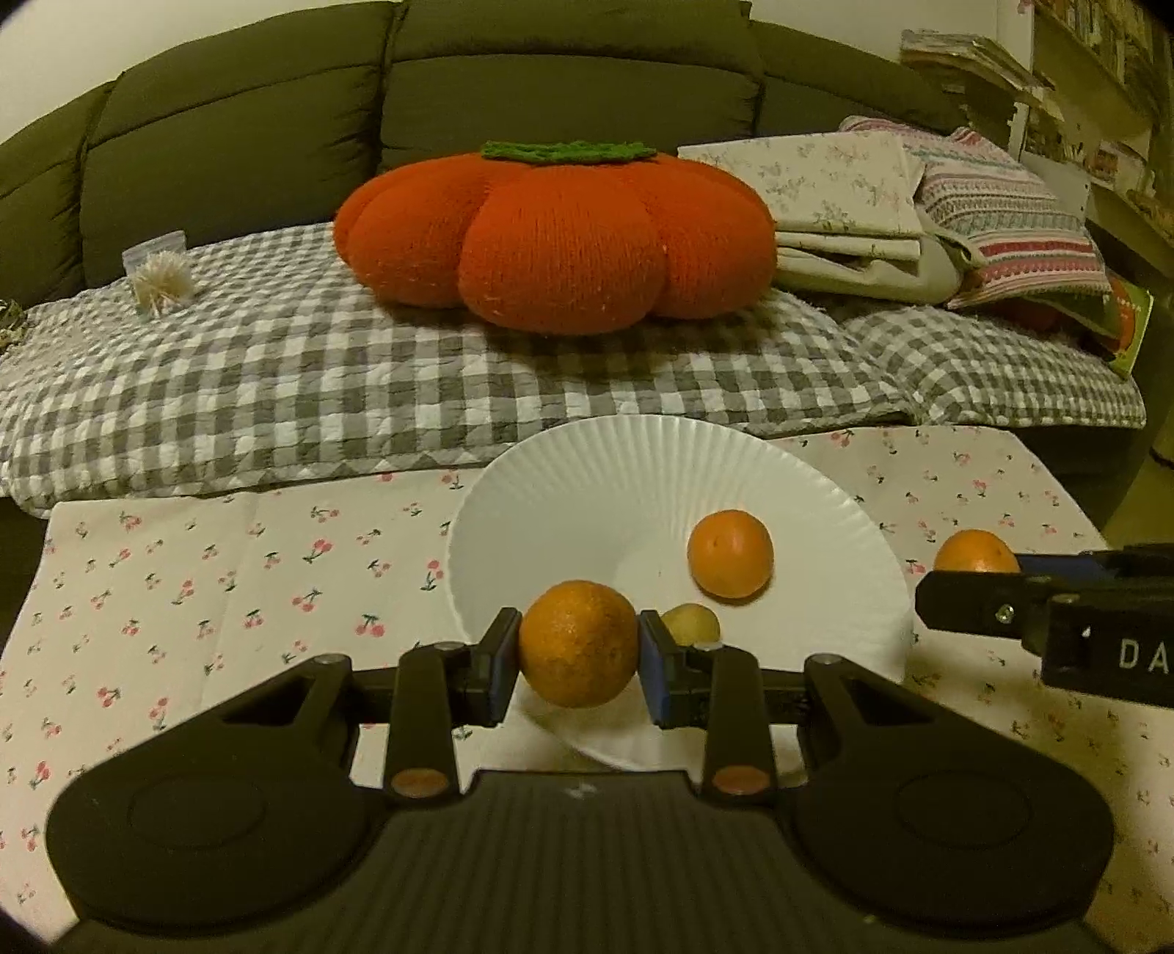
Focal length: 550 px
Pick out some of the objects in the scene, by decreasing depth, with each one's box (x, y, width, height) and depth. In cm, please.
- folded floral fabric: [678, 131, 245, 107], 49.3 cm
- folded floral fabric: [775, 235, 188, 70], 48.0 cm
- folded floral fabric: [776, 231, 145, 32], 47.1 cm
- checkered blanket: [825, 299, 321, 130], 41.6 cm
- checkered blanket: [0, 225, 914, 289], 32.0 cm
- orange pumpkin pillow: [334, 143, 442, 192], 30.2 cm
- white plate: [448, 415, 464, 364], 29.1 cm

